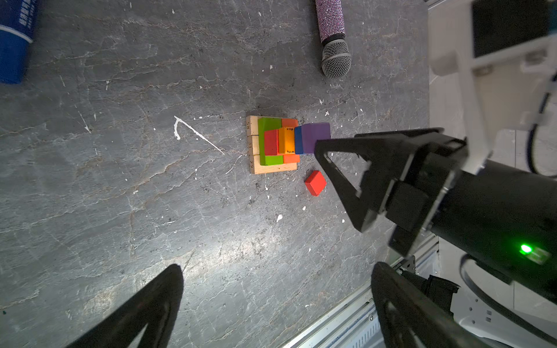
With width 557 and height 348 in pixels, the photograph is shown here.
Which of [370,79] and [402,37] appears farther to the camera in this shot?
[402,37]

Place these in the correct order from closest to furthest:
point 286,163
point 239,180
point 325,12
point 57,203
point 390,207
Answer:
point 390,207 → point 57,203 → point 239,180 → point 286,163 → point 325,12

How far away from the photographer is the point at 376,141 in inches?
5.11

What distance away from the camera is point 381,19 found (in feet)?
1.538

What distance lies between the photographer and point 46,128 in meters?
0.169

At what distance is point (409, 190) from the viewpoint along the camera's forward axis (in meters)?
0.114

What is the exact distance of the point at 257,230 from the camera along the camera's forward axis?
0.286 meters

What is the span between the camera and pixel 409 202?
0.114 m

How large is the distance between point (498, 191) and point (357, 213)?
7.6 centimetres

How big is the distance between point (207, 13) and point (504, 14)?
27.0 cm

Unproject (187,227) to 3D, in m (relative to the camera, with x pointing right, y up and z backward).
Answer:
(-0.109, -0.070, -0.233)

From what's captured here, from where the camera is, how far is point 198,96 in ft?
0.781

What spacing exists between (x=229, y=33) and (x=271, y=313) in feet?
1.257

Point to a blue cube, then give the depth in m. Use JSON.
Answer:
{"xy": [297, 140], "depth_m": 0.220}

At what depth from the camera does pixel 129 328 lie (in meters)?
0.063

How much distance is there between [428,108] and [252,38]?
63.4 centimetres

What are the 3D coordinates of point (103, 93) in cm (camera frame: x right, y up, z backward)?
(-17.0, 6.4, -18.9)

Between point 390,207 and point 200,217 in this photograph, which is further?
point 200,217
